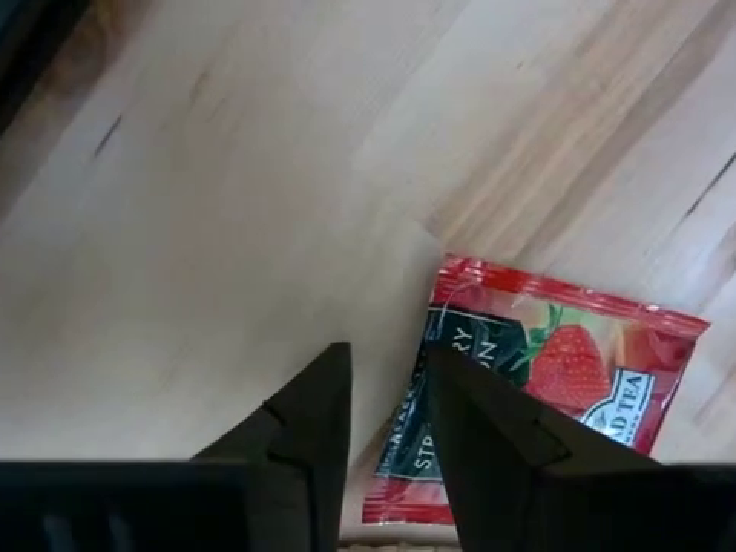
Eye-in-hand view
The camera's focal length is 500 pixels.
| camera proximity the point at column 28, row 160 vs the red sachet located at column 569, row 364 | The point at column 28, row 160. |
| Euclidean the point at column 506, row 239–the red sachet located at column 569, row 364 | 3.3 centimeters. |
| camera-to-point at column 566, row 29 distance | 9.4 centimeters. |
